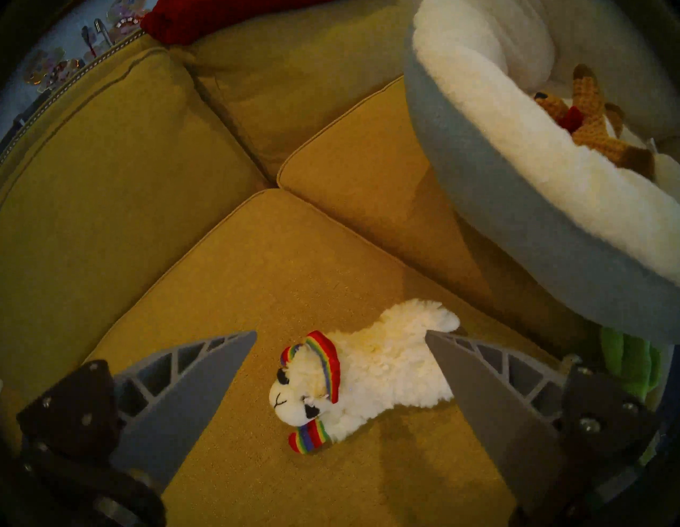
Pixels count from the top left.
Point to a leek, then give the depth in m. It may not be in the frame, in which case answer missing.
missing
